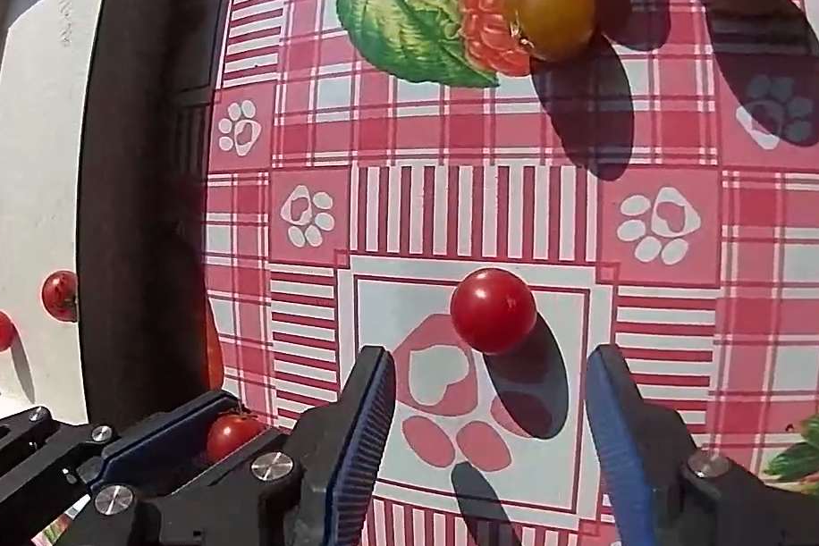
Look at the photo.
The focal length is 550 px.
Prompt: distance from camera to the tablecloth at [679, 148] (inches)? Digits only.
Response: 4.9

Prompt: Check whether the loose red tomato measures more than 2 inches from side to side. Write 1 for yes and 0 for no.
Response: 0

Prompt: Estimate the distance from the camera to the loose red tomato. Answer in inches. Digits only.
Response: 4.8

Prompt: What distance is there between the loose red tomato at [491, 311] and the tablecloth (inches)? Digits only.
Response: 2.3

